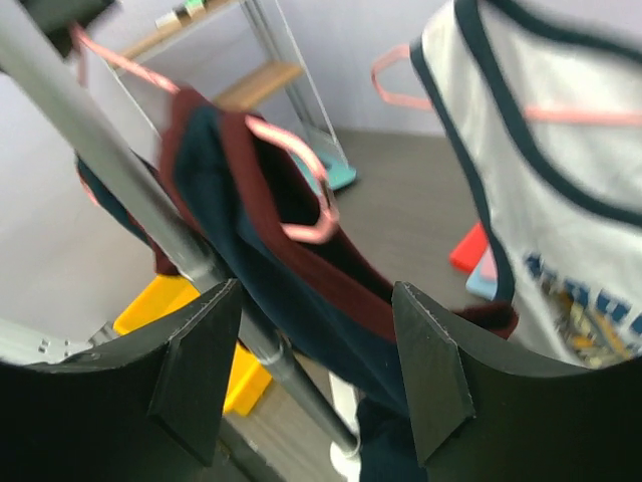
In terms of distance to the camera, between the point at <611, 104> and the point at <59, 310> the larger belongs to the point at <59, 310>.
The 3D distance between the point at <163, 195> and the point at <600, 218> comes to 0.26 metres.
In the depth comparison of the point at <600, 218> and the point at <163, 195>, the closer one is the point at <163, 195>.
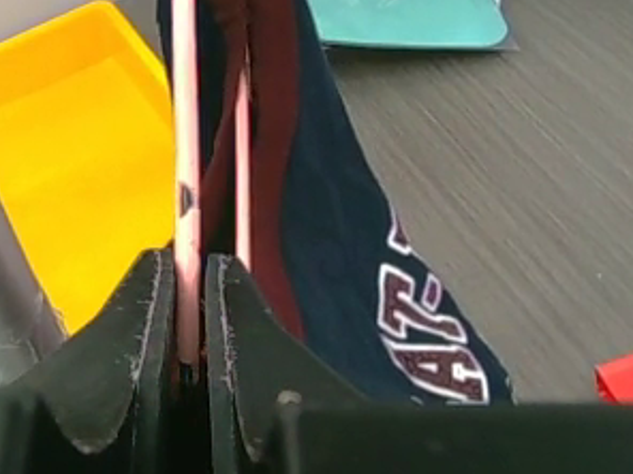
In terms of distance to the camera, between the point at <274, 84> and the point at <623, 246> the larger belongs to the point at <623, 246>.
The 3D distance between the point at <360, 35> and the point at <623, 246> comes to 0.27 metres.
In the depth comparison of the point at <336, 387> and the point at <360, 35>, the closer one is the point at <336, 387>.
